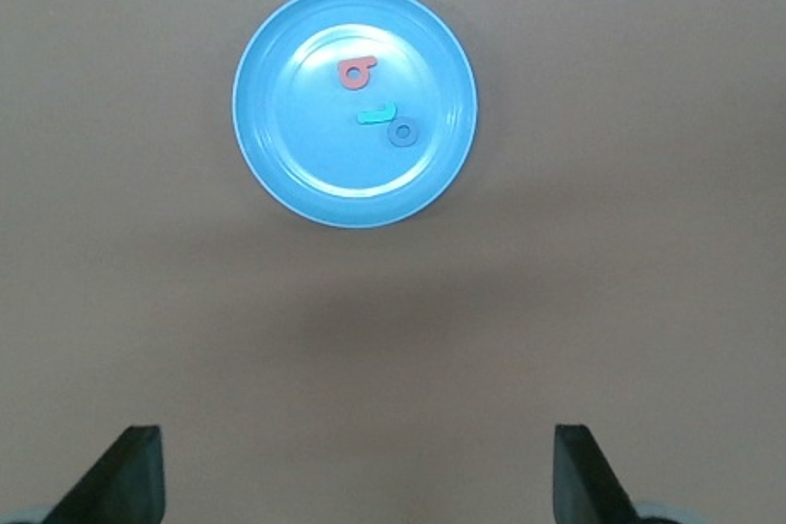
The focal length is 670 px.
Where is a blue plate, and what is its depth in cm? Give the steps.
Location: (298, 158)
Opposite edges: (232, 107), (476, 107)
Size in the image = 476 - 232 = 244 px
Actual size: about 19.8 cm
Depth = focal length * actual size / size in the image = 670 * 19.8 / 244 = 54.4 cm
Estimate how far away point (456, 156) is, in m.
0.55
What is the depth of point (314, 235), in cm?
57.8
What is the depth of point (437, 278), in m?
0.59
